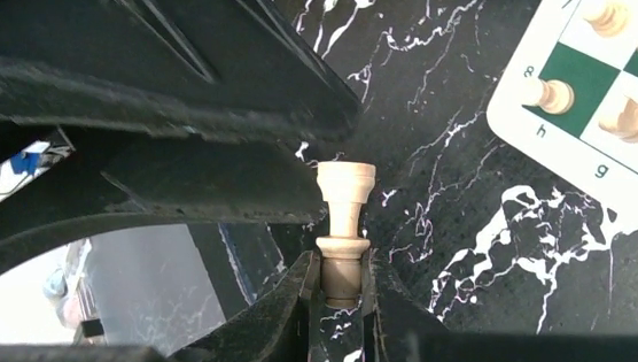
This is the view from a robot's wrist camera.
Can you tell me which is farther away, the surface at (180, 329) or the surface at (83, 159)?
the surface at (180, 329)
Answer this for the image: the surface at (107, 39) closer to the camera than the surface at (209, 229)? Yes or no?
yes
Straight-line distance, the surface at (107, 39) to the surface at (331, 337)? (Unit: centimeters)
31.4 cm
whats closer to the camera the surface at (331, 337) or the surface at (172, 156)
the surface at (172, 156)
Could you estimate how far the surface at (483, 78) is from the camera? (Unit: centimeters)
28.1 cm
